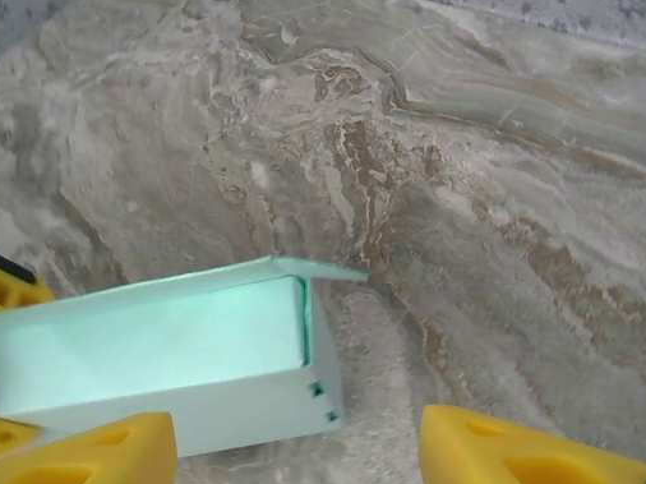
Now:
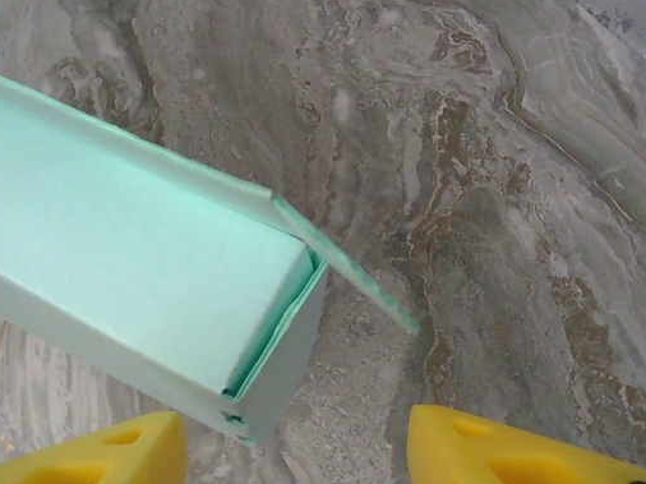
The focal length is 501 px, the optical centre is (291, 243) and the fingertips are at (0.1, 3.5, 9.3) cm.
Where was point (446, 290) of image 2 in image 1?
[413, 283]
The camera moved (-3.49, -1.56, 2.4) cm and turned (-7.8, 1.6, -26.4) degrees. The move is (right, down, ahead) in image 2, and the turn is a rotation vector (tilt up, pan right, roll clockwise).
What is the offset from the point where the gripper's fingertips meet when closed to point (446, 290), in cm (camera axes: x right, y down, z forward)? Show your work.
In image 1: (413, 283)
Lens distortion: small
With the camera's turn undone = (413, 283) rotated by (7.8, -1.6, 26.4) degrees = (383, 263)
Disparity in x = 383 − 446 = -63 px
Pixels from centre = 383 − 291 = 92 px
Depth = (focal length × move right − pixels from centre × move ahead) / disparity = (501 × (-3.49) − 92 × 2.4) / (-63) = (-1748.49 − 220.8) / (-63) = -1969.29 / (-63) = 31.3 cm
Right of the camera = (x − centre x) × depth / focal length = (446 − 291) × 31.3 / 501 = 9.7 cm
Down from the camera = (y − centre y) × depth / focal length = (290 − 243) × 31.3 / 501 = 2.9 cm
From the fingertips = (right, down, depth) − fingertips = (9.7, 2.9, 31.3) − (0.1, 3.5, 9.3) = (9.6, -0.6, 22.0) cm
Between the fingers? no
